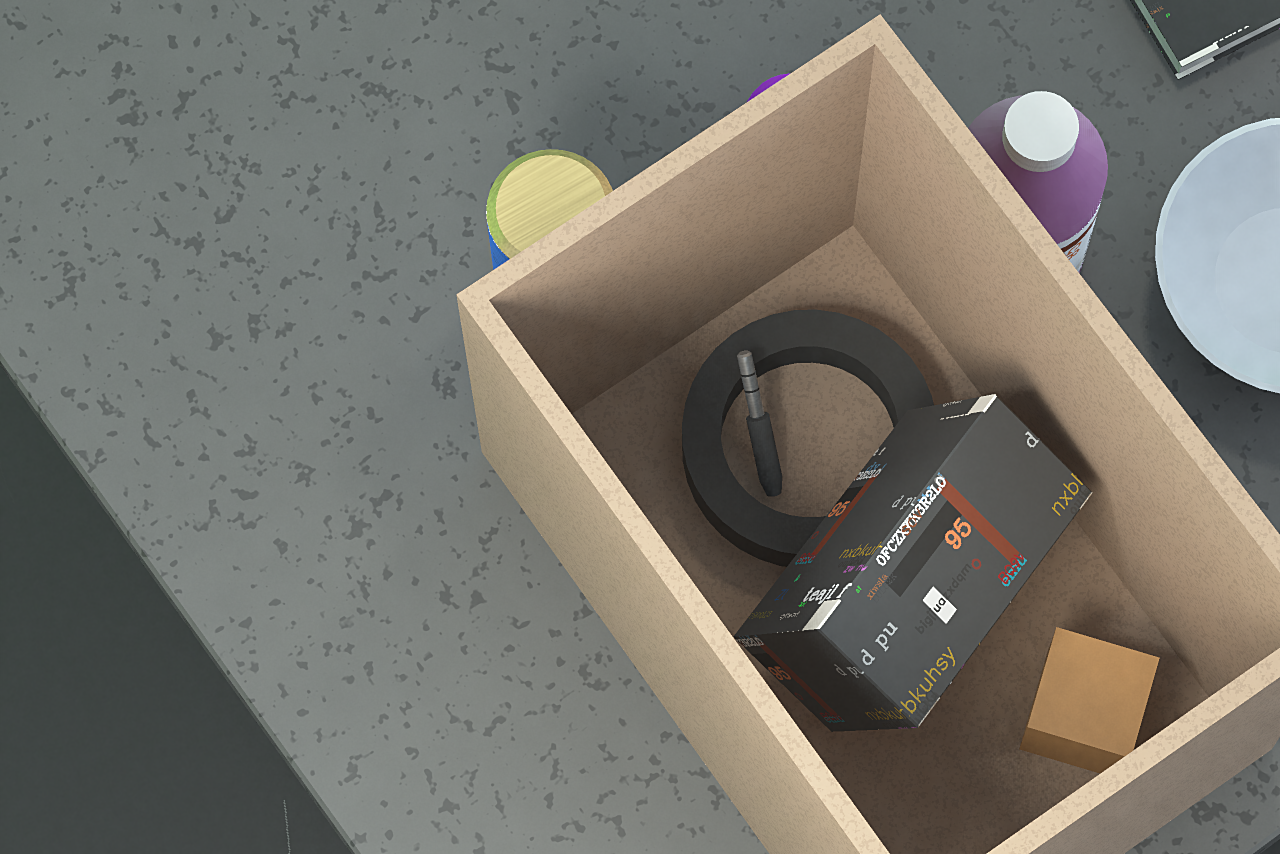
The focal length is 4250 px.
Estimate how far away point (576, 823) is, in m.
1.794
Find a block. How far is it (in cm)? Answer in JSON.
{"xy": [1088, 701], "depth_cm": 175.8}
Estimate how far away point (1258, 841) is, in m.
1.789
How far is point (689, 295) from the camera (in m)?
1.797
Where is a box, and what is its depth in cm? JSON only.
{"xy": [913, 565], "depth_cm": 169.4}
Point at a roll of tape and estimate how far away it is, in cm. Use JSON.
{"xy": [770, 353], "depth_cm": 182.3}
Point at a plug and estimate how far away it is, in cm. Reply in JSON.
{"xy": [760, 429], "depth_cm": 181.1}
